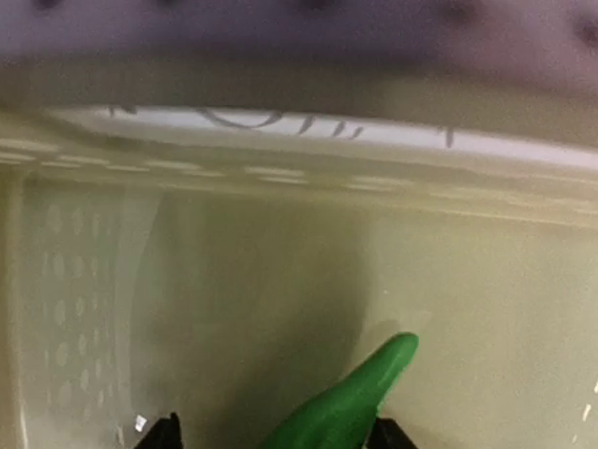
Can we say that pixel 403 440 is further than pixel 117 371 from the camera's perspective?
No

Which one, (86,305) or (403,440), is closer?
(403,440)

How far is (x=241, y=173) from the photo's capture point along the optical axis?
3.73 inches

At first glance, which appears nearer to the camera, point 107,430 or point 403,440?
point 403,440

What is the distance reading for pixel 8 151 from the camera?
3.70 inches

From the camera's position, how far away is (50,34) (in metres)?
0.079

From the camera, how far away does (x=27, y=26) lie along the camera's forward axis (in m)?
0.079

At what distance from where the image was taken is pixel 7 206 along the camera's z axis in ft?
0.329

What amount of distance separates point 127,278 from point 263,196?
0.038 m

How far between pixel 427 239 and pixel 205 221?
49mm

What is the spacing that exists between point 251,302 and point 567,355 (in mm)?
79

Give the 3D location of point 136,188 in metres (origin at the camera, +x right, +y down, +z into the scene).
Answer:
(-0.037, -0.008, 0.099)

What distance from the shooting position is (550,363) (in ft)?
0.321

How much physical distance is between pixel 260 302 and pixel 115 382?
44 mm

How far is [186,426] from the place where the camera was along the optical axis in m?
0.105

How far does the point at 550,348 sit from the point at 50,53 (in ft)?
0.427

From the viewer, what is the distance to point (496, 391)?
99 millimetres

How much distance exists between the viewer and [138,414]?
0.105m

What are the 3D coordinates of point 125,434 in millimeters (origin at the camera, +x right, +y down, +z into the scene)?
(-45, 56, 106)

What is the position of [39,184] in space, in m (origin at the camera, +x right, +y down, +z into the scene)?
(-0.064, -0.010, 0.101)

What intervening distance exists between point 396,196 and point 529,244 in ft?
0.111
